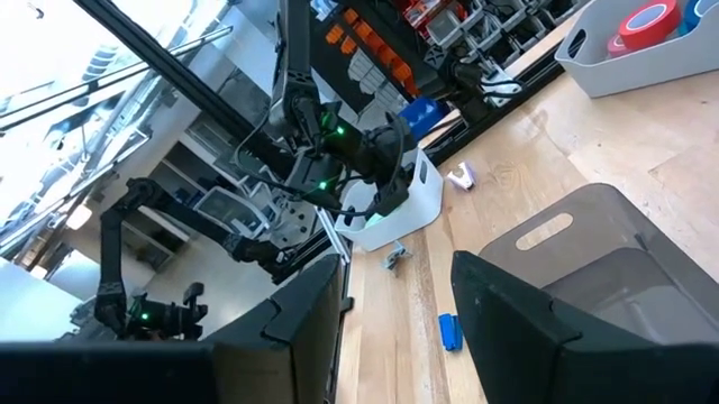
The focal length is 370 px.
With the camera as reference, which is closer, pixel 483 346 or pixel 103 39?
pixel 483 346

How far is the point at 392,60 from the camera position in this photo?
277.5 centimetres

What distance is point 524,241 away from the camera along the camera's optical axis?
1.187ft

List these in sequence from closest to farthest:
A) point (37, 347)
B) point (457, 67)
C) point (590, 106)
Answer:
point (37, 347)
point (590, 106)
point (457, 67)

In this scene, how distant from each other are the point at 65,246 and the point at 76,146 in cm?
129.8

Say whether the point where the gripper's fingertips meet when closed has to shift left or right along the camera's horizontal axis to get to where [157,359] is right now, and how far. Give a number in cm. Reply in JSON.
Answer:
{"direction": "left", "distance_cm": 3.0}

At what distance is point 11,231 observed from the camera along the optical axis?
411.2cm

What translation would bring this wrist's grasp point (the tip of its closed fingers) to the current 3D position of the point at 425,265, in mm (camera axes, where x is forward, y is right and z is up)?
(447, 89, -74)

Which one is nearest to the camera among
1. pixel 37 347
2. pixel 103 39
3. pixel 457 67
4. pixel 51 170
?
pixel 37 347

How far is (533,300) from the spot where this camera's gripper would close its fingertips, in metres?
0.044

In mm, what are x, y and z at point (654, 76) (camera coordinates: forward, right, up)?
(445, 364, 159)

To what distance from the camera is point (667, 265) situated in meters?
0.297

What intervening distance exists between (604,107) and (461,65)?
23.9 cm

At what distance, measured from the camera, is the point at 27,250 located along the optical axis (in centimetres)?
430.8

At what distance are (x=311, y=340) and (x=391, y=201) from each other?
0.476 m

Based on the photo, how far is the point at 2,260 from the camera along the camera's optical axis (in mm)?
4038

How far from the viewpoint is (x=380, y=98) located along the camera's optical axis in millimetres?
3079

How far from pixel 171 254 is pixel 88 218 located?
1097 millimetres

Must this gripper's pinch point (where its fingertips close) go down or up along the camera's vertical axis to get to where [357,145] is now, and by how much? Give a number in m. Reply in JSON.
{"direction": "up", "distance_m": 0.107}

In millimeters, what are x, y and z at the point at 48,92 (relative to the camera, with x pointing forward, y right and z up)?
(3618, -3144, 1134)

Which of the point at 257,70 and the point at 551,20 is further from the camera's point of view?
the point at 257,70

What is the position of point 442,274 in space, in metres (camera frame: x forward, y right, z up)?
(0.515, 0.116, -0.099)

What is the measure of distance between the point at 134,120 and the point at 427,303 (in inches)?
208.38

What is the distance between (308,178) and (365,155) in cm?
10.3

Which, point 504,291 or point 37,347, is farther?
point 504,291

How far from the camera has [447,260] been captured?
525 mm

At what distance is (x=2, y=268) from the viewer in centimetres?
403.6
